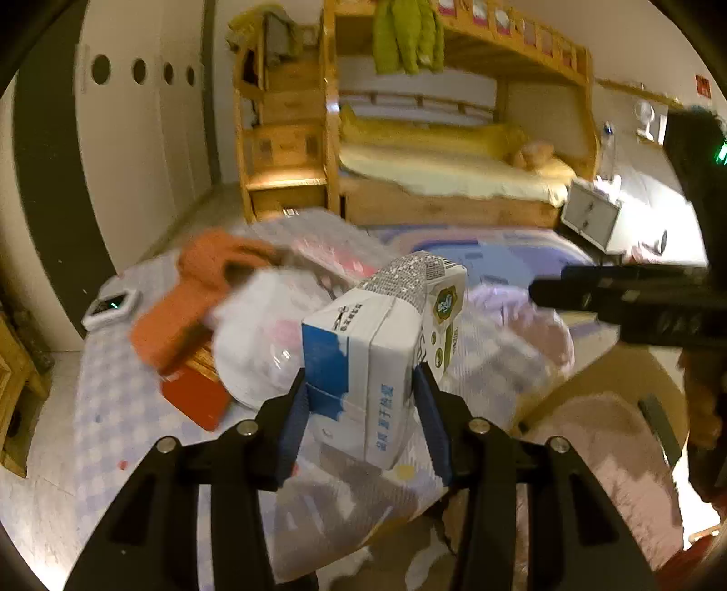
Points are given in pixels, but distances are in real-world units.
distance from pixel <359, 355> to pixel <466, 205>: 1583 mm
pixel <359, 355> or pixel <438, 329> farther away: Pixel <438, 329>
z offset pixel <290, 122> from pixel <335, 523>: 1385 mm
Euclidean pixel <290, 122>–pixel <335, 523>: 1982 mm
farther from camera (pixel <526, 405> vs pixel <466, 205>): Pixel <466, 205>
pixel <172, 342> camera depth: 191 mm
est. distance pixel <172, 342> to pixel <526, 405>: 298 mm
